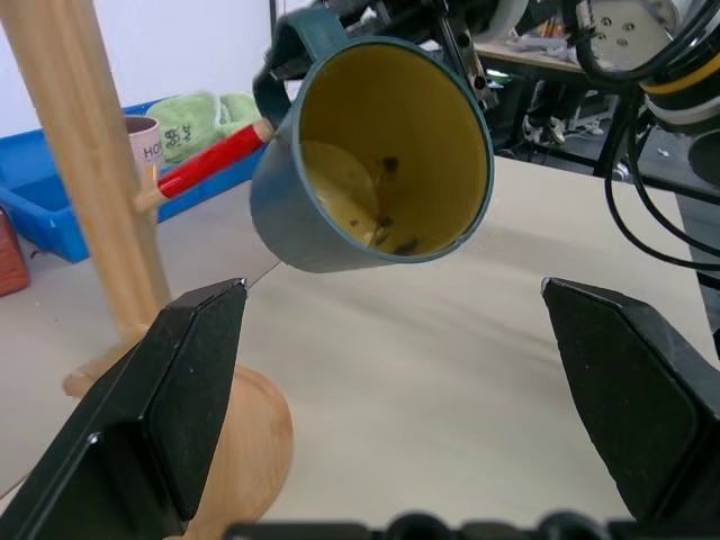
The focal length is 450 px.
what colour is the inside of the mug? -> yellow
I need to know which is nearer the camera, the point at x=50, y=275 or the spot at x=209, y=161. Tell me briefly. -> The spot at x=209, y=161, by the look of it.
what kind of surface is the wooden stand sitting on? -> a pale, plain tabletop
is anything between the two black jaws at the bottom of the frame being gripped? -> no, they're open and empty
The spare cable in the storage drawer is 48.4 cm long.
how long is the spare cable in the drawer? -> 48.4 cm
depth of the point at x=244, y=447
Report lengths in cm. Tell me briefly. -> It's about 27.1 centimetres away.
